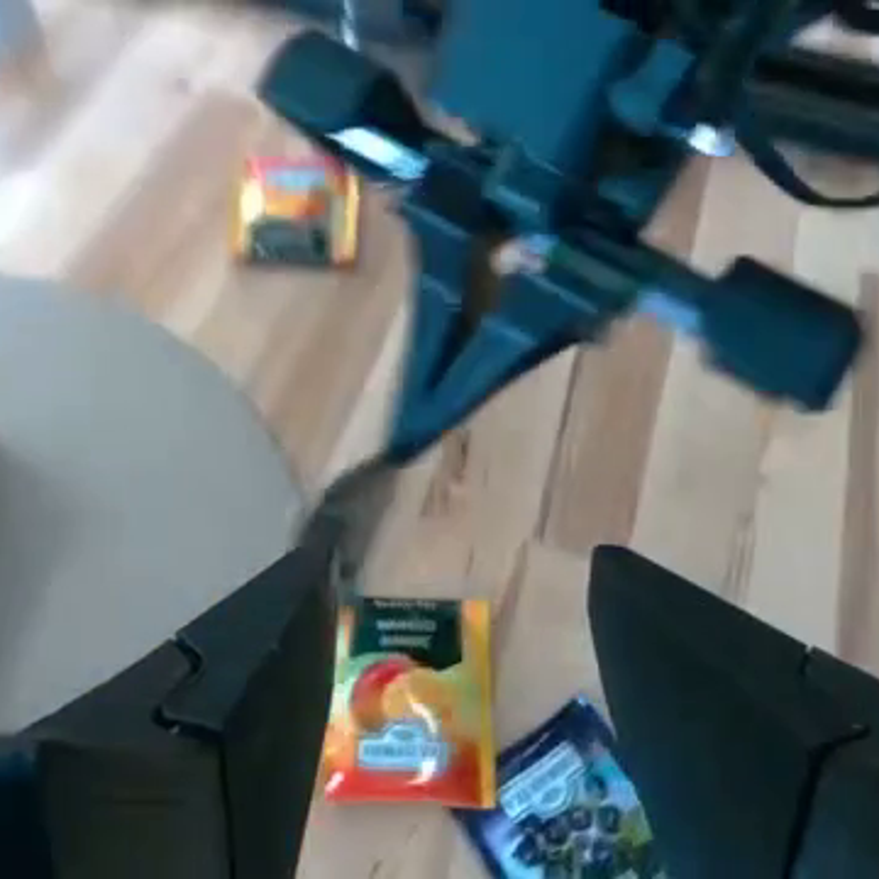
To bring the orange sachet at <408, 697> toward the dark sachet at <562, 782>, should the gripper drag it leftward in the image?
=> no
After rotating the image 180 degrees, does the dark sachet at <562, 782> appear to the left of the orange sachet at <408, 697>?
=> yes
